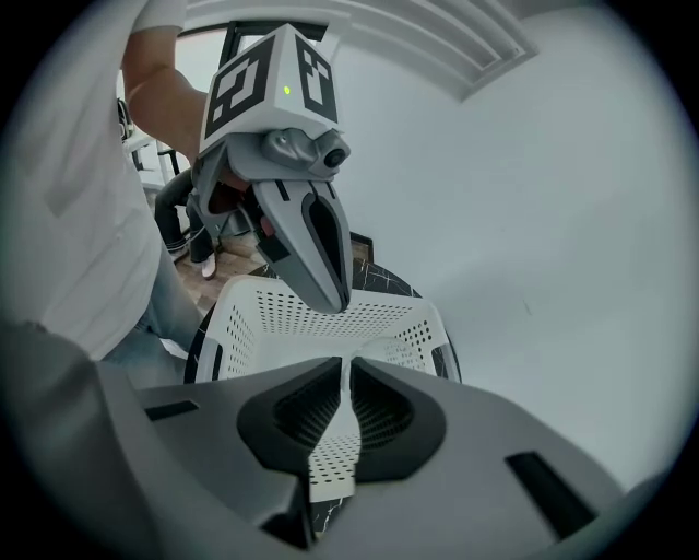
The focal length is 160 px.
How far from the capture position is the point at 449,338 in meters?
0.574

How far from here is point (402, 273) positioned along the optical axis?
41.07 inches

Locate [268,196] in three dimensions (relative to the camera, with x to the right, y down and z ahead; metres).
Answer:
(-0.046, -0.046, 0.080)

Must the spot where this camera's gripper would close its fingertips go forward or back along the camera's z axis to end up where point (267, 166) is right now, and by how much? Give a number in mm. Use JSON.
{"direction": "back", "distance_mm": 30}

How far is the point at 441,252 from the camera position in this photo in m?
0.748

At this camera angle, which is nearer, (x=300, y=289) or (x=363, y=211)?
(x=300, y=289)

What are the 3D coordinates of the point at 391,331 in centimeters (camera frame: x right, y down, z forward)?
(9.7, 12.7, 38.6)

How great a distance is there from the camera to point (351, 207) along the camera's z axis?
1.526m

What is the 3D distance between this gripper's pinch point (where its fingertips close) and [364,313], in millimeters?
201

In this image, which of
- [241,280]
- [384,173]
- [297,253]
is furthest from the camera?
[384,173]

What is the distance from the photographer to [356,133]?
99.9cm

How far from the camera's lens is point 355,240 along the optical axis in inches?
71.59

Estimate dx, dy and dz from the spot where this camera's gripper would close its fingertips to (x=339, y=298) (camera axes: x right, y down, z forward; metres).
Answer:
(-0.002, -0.040, 0.011)

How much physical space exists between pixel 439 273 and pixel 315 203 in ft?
2.477

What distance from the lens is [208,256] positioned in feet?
3.177

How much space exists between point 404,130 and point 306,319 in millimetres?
1407

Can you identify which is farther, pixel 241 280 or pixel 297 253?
pixel 241 280

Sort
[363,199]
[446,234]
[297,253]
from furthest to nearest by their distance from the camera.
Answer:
[363,199] → [446,234] → [297,253]

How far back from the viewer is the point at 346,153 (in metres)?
0.104

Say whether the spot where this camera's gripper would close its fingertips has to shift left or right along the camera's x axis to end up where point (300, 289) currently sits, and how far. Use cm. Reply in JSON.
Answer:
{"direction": "left", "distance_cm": 2.9}

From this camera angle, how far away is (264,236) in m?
0.097

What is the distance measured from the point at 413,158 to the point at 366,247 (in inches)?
39.61

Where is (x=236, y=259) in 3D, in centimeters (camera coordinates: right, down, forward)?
(-93.3, -16.1, 117.4)

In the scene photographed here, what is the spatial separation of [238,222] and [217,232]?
0.028 meters

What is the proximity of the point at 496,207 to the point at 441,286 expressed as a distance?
0.403m

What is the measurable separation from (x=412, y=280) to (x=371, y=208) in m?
0.916

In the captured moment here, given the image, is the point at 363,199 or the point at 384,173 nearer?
the point at 384,173
